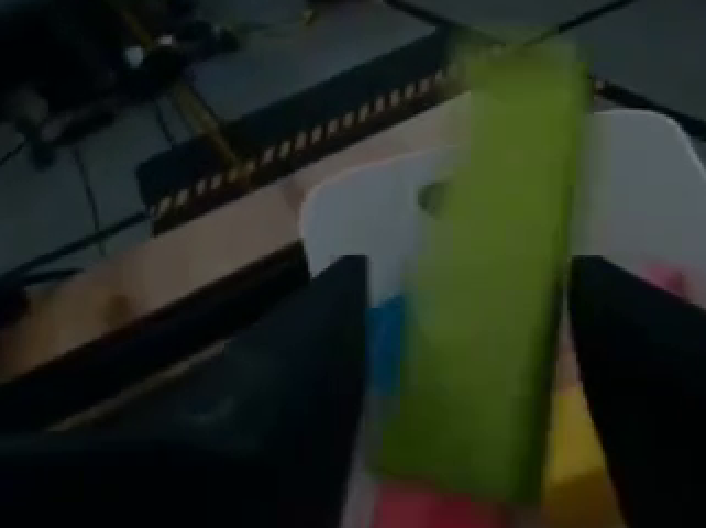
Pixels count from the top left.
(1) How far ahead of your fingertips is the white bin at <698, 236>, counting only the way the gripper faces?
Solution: The white bin at <698, 236> is 10.2 cm ahead.
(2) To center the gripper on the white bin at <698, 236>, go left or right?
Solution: right
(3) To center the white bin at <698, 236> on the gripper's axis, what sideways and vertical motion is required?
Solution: Move 7.9 cm to the right and 4.3 cm down.
